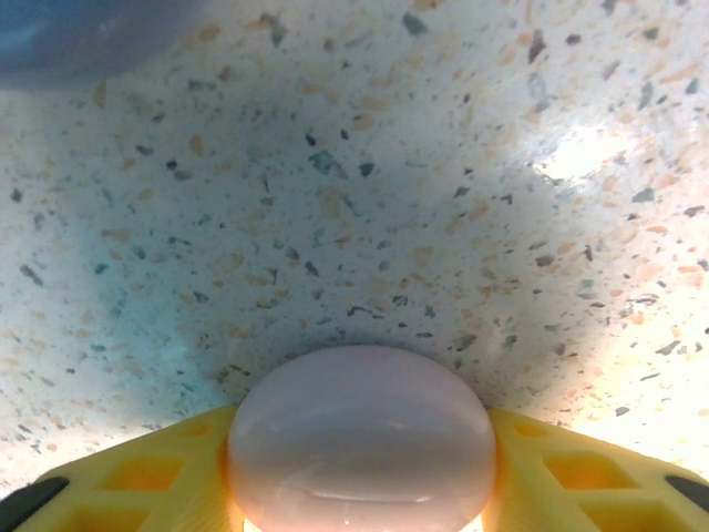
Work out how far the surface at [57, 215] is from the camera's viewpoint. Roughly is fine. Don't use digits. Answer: seven centimetres
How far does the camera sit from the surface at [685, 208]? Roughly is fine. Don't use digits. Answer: six centimetres
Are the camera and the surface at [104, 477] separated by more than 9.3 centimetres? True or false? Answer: false
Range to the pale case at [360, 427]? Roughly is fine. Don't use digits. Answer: seven centimetres
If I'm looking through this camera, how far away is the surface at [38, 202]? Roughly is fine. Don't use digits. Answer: seven centimetres
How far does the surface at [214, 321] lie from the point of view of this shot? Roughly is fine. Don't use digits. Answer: eight centimetres
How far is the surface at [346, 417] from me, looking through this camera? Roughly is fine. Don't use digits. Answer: seven centimetres
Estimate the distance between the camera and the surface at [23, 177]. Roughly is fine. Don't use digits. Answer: six centimetres
